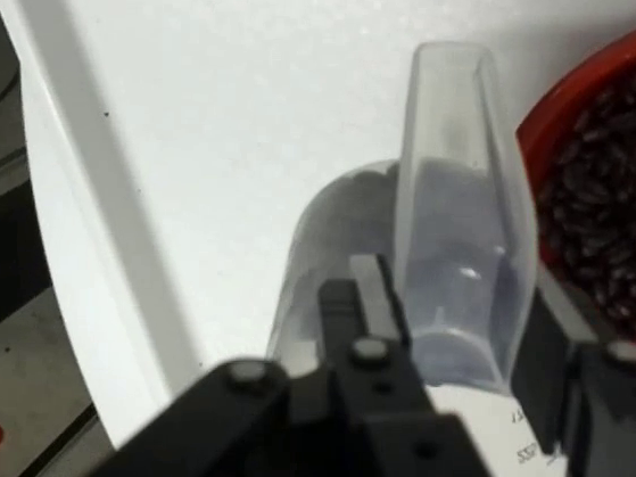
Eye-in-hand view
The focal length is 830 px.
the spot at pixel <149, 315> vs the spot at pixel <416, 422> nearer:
The spot at pixel <416, 422>.
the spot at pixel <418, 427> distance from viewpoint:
10.3 centimeters.
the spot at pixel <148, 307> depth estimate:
40.6 centimeters.
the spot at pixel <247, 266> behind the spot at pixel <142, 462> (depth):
28.9 centimeters.
